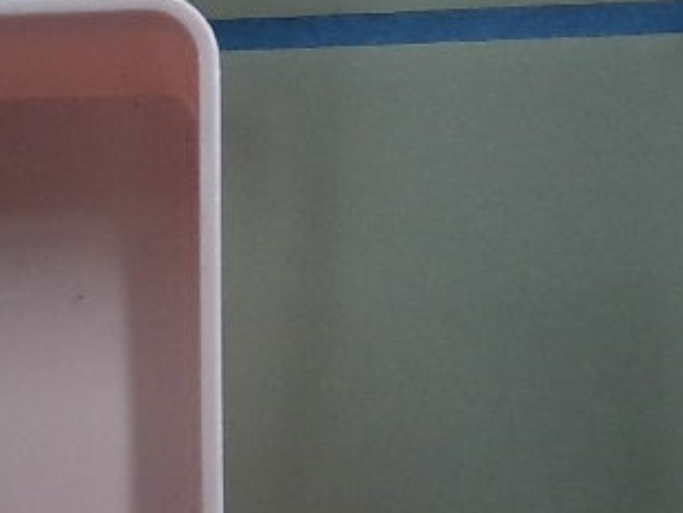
> Can you tell how far the spot at pixel (x=33, y=356) is from the camera?
308 millimetres
> Determine the distance from the spot at pixel (x=53, y=128) to the spot at pixel (x=524, y=461).
177 millimetres
> For this image, determine the depth of the spot at pixel (x=524, y=461).
324 millimetres
> depth from camera for the spot at pixel (x=589, y=73)
319 millimetres
> What's the camera's distance to the spot at pixel (x=53, y=128)?
305 millimetres
> What distance is there between the spot at pixel (x=191, y=351) and the spot at pixel (x=589, y=73)?
150 millimetres
